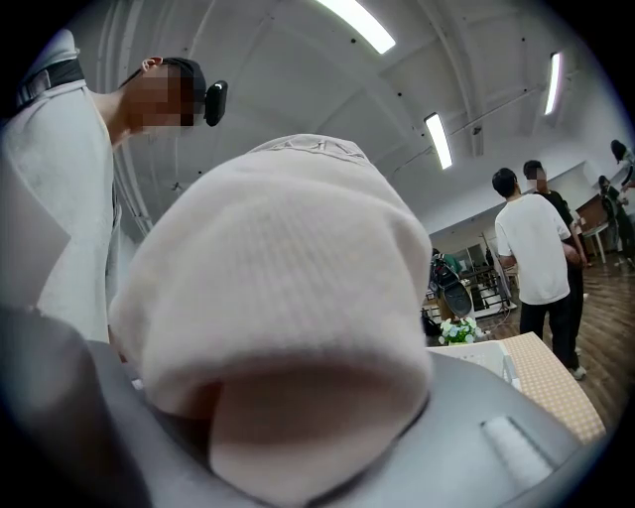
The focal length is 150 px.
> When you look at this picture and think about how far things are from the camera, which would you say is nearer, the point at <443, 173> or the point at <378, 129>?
point at <378, 129>
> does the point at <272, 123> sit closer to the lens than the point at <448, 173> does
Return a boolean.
True
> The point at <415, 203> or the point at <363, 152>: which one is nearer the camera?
point at <363, 152>
